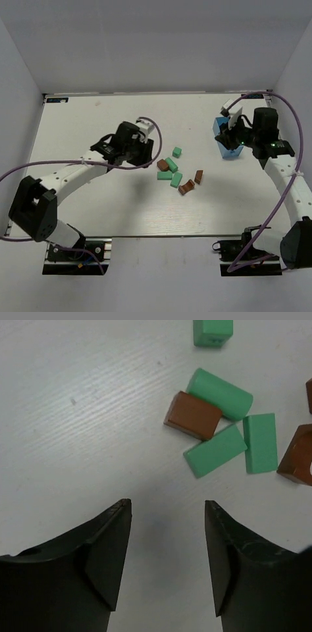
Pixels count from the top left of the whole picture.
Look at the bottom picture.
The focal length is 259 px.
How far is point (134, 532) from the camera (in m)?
0.265
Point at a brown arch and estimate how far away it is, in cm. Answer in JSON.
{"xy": [306, 453], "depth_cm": 27.7}
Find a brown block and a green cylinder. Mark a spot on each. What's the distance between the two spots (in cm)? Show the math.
Brown block: at (193, 415), depth ≈ 23.3 cm
Green cylinder: at (220, 394), depth ≈ 23.8 cm
Difference in the image plane ≈ 3.3 cm
Depth difference = 23.8 - 23.3 = 0.5 cm
Straight-line distance = √(difference in the image plane² + depth difference²) = √(3.3² + 0.5²) = 3.3 cm
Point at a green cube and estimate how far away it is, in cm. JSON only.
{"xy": [213, 329], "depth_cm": 22.8}
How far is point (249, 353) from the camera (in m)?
0.267
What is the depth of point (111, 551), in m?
0.107
